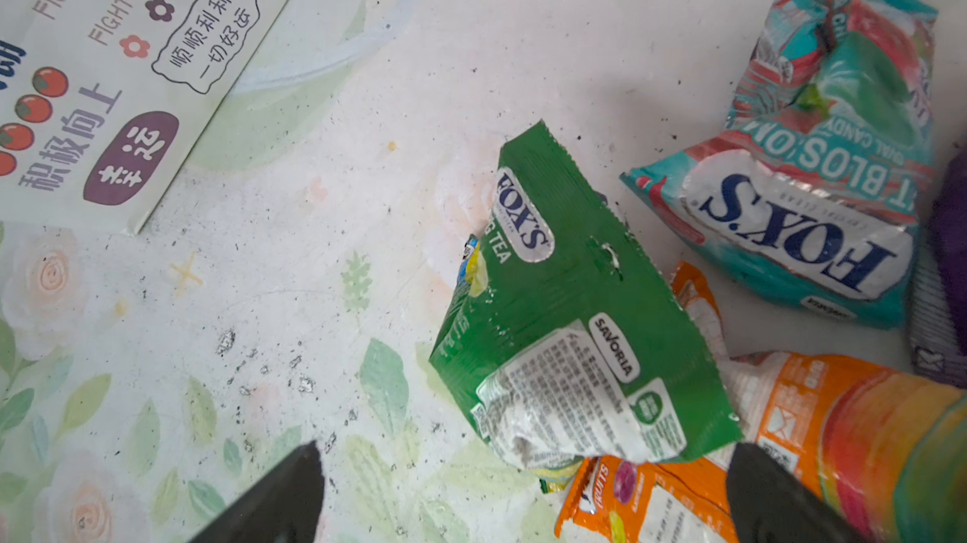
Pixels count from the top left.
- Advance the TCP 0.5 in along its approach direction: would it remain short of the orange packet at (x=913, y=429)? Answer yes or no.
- Yes
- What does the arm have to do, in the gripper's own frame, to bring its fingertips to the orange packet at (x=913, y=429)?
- Right by 4.7 in, down by 0.8 in, forward by 1.0 in
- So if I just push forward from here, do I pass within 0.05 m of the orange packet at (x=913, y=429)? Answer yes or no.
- No
